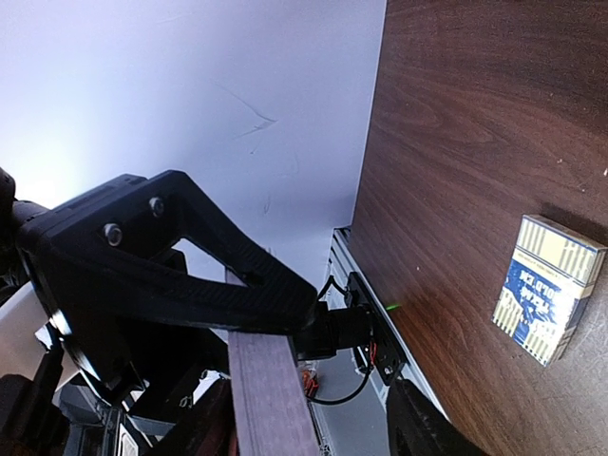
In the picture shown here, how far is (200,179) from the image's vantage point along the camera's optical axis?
532 mm

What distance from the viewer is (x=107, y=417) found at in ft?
11.319

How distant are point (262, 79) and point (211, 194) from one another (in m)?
0.217

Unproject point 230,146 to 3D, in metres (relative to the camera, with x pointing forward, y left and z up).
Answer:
(0.514, 0.130, 0.131)

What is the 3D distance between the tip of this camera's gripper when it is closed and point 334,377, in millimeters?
633

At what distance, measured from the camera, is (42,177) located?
0.450 m

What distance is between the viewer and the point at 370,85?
19.07 inches

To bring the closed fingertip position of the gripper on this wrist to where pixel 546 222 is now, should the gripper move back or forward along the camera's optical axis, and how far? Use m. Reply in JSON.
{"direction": "forward", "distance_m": 0.088}

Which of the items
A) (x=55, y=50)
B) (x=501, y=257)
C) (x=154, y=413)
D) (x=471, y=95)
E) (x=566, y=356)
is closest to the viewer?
(x=154, y=413)

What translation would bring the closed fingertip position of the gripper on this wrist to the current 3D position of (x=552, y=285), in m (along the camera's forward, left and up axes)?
(0.078, -0.161, 0.015)

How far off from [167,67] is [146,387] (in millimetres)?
454

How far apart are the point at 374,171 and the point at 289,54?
0.223m

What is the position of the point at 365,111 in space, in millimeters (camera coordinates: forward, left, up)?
(510, -94, 190)

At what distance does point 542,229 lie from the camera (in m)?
0.179

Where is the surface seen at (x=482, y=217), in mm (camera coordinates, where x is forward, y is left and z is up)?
(264, -157, 8)

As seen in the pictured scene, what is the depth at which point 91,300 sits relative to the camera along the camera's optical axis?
0.268 ft

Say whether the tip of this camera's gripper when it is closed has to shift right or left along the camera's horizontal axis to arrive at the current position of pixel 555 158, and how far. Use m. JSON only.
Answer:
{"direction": "right", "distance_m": 0.176}

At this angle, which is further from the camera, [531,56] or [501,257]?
[501,257]

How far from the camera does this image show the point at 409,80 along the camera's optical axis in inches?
14.15

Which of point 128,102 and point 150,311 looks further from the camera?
point 128,102

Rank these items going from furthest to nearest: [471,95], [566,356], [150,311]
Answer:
[471,95]
[566,356]
[150,311]

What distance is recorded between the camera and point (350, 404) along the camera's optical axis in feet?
1.862

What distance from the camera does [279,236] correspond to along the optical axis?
24.70 inches

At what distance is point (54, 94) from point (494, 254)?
0.644 m

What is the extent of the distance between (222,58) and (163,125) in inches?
5.65

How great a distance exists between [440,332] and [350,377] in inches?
12.36

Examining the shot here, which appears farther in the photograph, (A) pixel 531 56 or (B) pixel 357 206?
(B) pixel 357 206
